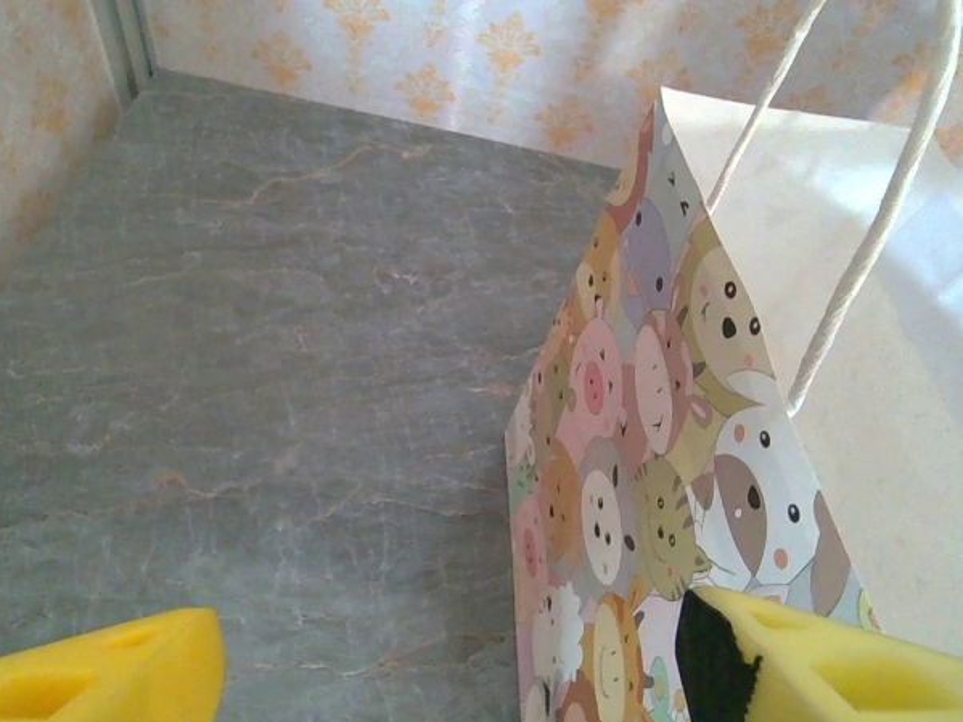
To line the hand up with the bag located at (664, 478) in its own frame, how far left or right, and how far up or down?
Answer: right 76mm; down 54mm
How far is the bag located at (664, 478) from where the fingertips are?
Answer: approx. 151mm
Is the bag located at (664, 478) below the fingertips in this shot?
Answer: no
